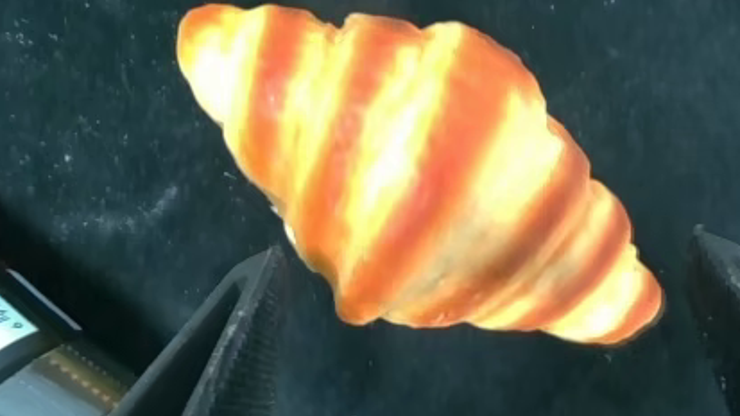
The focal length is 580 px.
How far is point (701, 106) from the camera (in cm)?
21.7
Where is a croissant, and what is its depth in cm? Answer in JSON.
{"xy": [423, 182], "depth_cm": 13.0}
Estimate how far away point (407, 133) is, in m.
0.13
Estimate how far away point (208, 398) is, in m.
0.09
